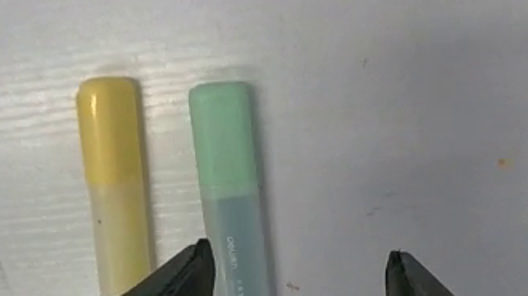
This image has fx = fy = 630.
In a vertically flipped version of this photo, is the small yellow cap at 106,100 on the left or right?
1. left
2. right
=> 1
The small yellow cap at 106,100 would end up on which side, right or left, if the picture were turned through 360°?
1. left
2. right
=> 1
